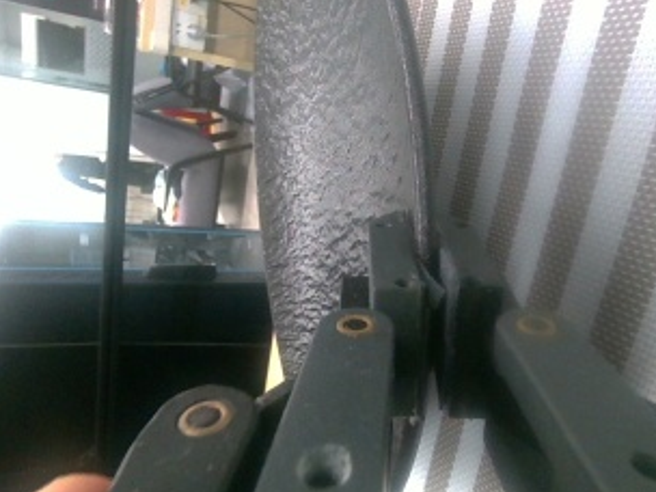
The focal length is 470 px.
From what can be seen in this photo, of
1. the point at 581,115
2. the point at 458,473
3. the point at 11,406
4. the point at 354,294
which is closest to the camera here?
the point at 354,294

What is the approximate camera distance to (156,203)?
3.419 m

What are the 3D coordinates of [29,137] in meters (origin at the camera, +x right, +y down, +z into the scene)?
(-2.209, -0.810, 3.662)

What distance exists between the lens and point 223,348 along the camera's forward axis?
121.5cm

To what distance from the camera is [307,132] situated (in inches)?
7.61

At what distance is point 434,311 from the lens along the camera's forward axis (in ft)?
0.279

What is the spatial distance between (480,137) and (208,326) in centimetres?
118.8

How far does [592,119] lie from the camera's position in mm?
118

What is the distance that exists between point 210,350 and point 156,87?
283.6 cm

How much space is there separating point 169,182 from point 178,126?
1.733ft

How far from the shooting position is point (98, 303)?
3.879ft

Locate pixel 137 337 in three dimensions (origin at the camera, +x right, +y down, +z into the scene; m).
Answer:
(-0.456, 0.221, 1.167)

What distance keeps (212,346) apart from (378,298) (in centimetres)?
118.4

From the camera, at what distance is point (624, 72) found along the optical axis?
0.359 ft

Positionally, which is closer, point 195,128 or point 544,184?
point 544,184

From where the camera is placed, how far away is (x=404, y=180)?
12.2 cm

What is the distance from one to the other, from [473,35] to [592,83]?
0.056 metres

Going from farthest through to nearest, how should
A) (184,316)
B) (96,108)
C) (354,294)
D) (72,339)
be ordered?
(96,108)
(184,316)
(72,339)
(354,294)

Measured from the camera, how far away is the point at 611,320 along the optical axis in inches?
4.38

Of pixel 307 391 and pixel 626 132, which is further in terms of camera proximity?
pixel 626 132

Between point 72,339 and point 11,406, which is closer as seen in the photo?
point 11,406

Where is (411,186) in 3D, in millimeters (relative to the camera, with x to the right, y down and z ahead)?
(21, -15, 118)
